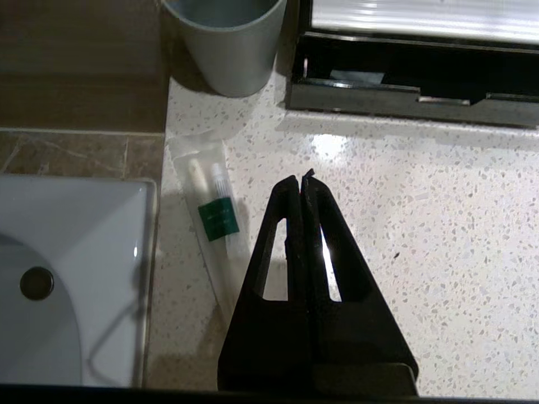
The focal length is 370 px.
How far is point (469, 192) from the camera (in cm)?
29.4
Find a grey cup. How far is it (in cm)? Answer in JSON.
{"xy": [224, 45], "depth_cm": 20.5}
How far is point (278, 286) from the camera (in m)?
0.28
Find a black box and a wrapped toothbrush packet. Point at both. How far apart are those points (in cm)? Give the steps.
Black box: pixel (443, 95), depth ≈ 26.3 cm
Wrapped toothbrush packet: pixel (215, 219), depth ≈ 27.5 cm
Difference across the image ≈ 18.9 cm
Depth difference = 27.5 - 26.3 = 1.2 cm
Total distance = √(difference across the image² + depth difference²) = √(18.9² + 1.2²) = 18.9 cm
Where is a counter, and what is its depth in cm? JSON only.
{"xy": [415, 235], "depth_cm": 28.9}
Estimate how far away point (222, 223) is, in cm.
27.4
